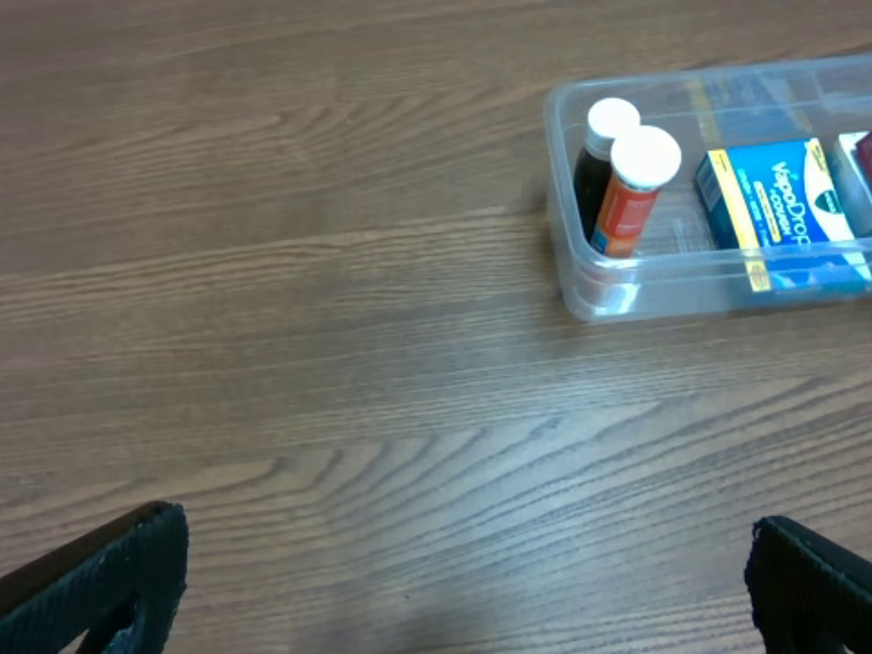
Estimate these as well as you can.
[request] how far sideways is the dark bottle from the tool tip
Answer in a sentence.
[reply] The arm's lateral step to align the jaws with the dark bottle is 8 cm to the right.
[request] The container seen at (747,106) — depth? Answer in a sentence.
[reply] The depth of the container seen at (747,106) is 39 cm.
[request] how far ahead of the gripper tips is the dark bottle along its axis
Answer in a sentence.
[reply] Along where the gripper points, the separation between its tips and the dark bottle is 28 cm.
[request] How far apart sideways are the gripper tips and the container seen at (747,106), and in what direction? Answer in a sentence.
[reply] To be in line with the container seen at (747,106), the fingertips should slide 19 cm to the right.
